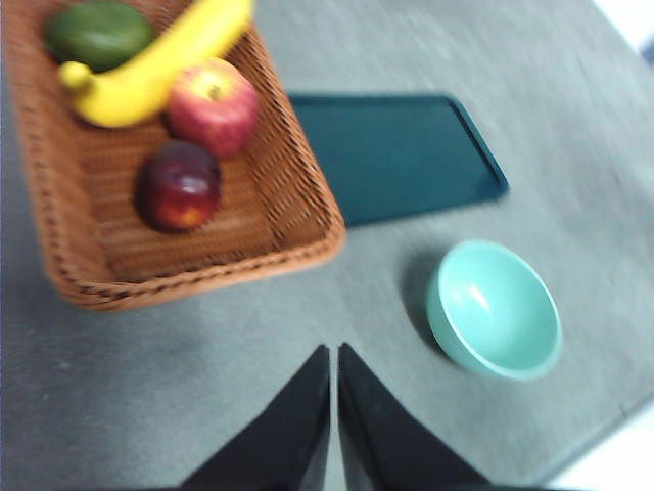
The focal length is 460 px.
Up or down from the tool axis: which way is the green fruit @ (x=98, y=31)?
Up.
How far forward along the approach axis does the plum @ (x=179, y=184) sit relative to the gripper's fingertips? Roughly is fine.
20 cm.
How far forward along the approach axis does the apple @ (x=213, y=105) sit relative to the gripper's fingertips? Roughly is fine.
26 cm.
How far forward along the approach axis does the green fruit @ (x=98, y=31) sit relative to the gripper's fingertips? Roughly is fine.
29 cm.
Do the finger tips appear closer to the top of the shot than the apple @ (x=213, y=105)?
No.
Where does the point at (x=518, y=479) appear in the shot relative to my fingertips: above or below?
Below.
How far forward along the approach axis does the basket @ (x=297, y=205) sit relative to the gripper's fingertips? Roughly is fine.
26 cm.
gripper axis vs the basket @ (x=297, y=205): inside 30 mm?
No.
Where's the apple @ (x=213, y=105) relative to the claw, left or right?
Left.
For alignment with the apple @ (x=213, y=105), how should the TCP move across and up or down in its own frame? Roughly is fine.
Left 9 cm; up 5 cm.
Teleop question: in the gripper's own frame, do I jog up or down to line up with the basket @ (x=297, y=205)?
Down.
